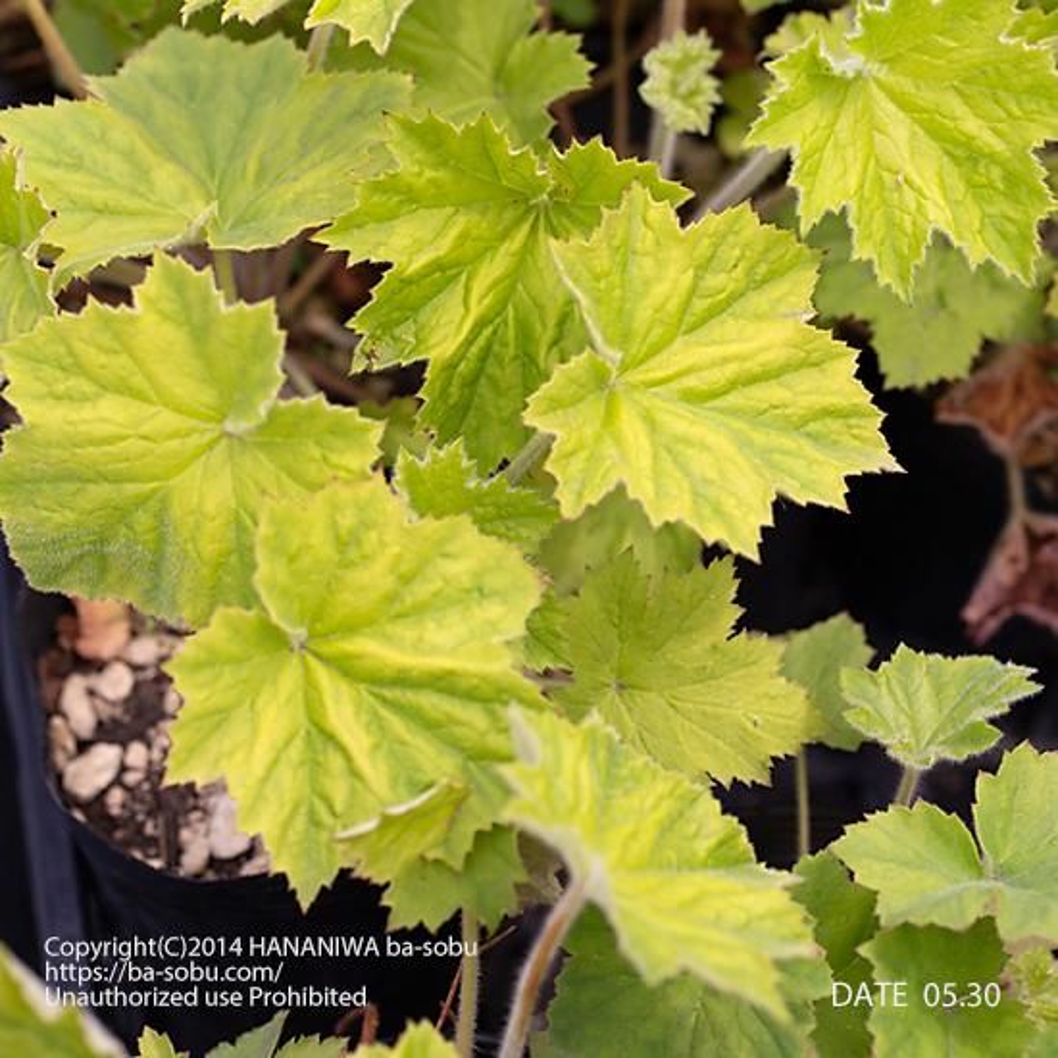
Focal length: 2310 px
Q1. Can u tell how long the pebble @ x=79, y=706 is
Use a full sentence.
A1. The longest measurement of the pebble @ x=79, y=706 is around 1.4 cm.

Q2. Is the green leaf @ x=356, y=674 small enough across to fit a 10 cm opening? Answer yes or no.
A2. Yes

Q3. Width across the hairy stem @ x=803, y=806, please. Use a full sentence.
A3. For the hairy stem @ x=803, y=806, the width is 0.3 cm.

